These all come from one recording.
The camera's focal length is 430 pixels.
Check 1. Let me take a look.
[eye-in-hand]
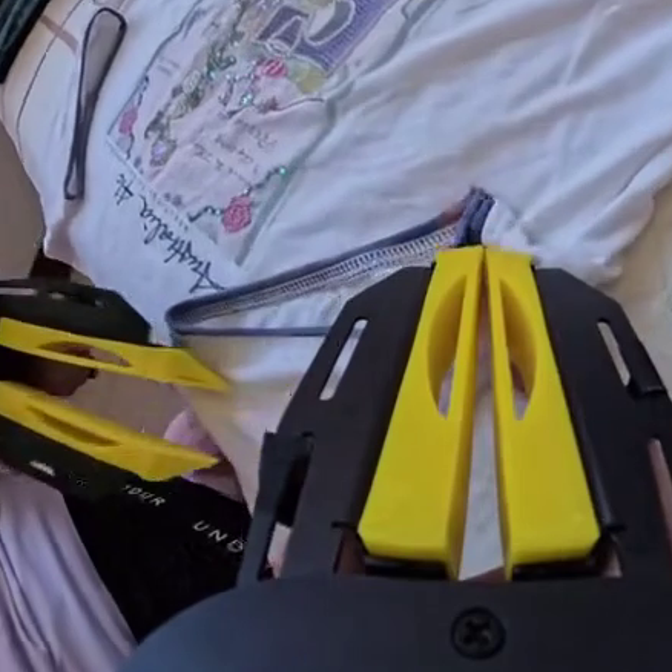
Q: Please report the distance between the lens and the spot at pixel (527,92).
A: About 148 mm.
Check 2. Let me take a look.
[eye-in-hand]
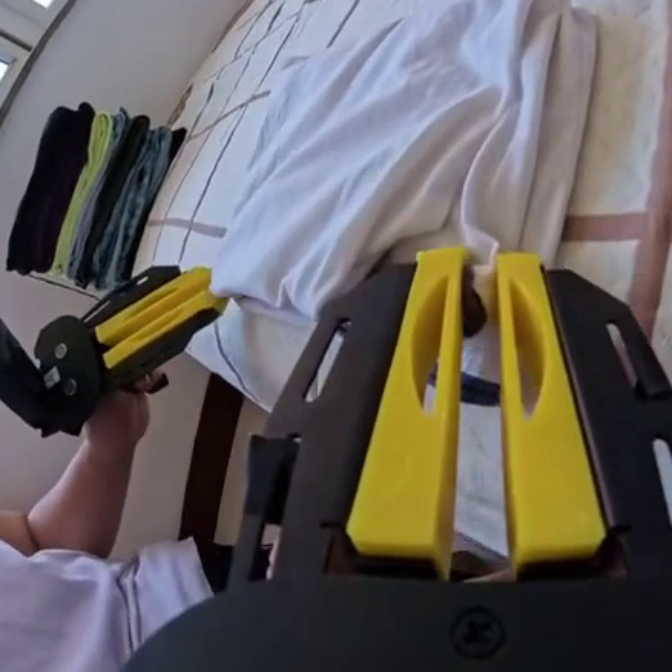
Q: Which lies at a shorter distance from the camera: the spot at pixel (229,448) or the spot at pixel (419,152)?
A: The spot at pixel (419,152).
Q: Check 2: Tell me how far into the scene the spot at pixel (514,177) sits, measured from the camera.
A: About 151 mm.
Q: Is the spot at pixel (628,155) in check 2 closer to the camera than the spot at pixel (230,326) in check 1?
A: Yes.
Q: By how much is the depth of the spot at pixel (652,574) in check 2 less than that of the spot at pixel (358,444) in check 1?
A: 31 mm.
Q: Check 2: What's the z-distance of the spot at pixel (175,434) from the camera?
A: About 1526 mm.
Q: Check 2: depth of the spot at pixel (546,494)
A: About 60 mm.
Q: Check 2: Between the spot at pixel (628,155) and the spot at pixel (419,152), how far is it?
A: About 89 mm.
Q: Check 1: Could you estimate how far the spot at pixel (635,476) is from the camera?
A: About 56 mm.
